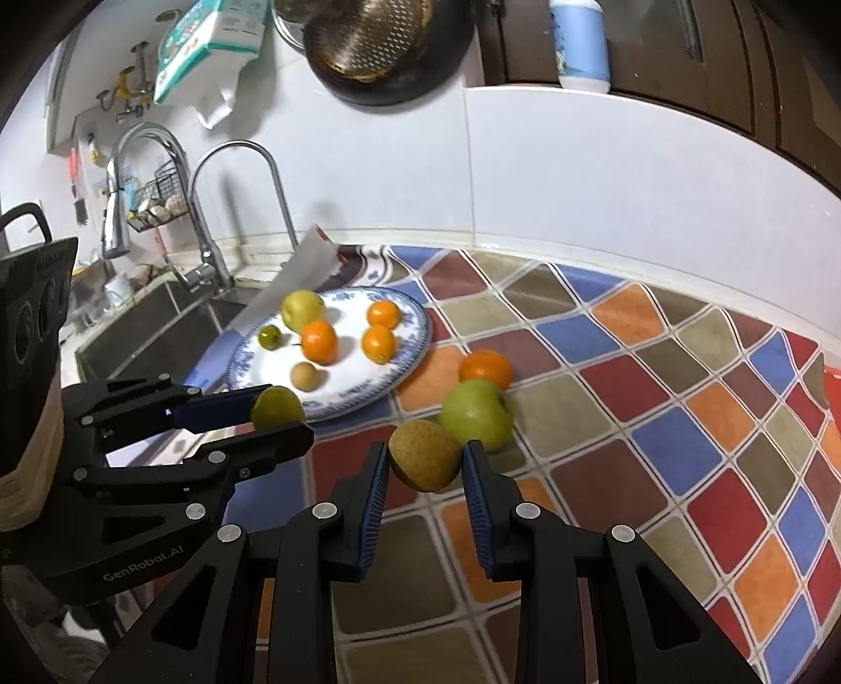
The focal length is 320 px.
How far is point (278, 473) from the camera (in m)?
0.215
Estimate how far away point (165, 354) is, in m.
0.414
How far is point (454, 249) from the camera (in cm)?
38.1
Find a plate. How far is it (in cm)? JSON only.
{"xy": [355, 381], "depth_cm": 27.8}
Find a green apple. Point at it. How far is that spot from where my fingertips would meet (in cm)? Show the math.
Where the fingertips would meet: pixel (428, 450), depth ≈ 12.9 cm
Green apple: pixel (474, 412), depth ≈ 19.4 cm
Ahead = object depth - fingertip depth = 19.4 - 12.9 = 6.5 cm
Right of the fingertips ≈ 2.9 cm
Down from the fingertips ≈ -0.6 cm
Distance = √(ahead² + right² + down²) = √(6.5² + 2.9² + (-0.6)²) = 7.1 cm
